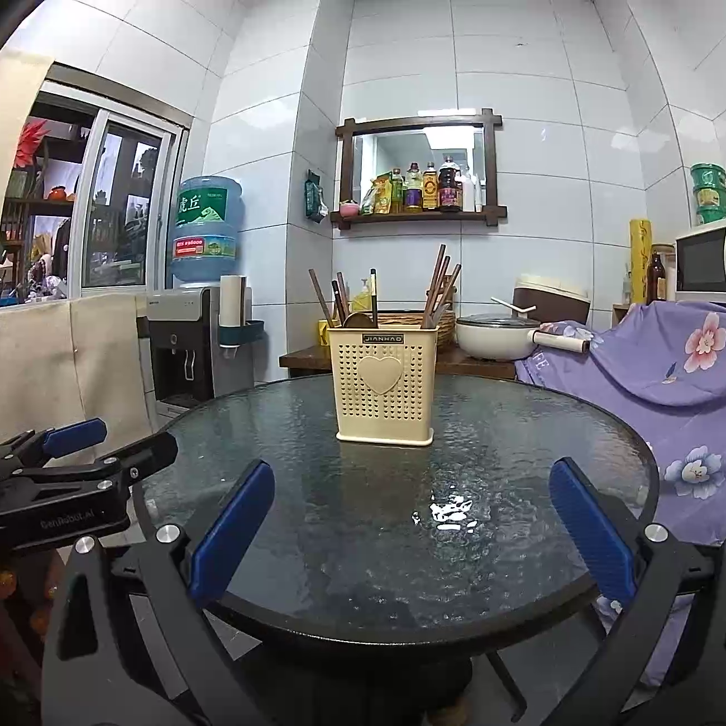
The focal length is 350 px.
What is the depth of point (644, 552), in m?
0.06
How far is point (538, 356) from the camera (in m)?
1.01
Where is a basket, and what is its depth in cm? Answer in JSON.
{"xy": [383, 371], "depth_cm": 44.0}
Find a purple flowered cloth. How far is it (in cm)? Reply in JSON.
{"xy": [694, 381], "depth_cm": 60.0}
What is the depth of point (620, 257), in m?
1.28
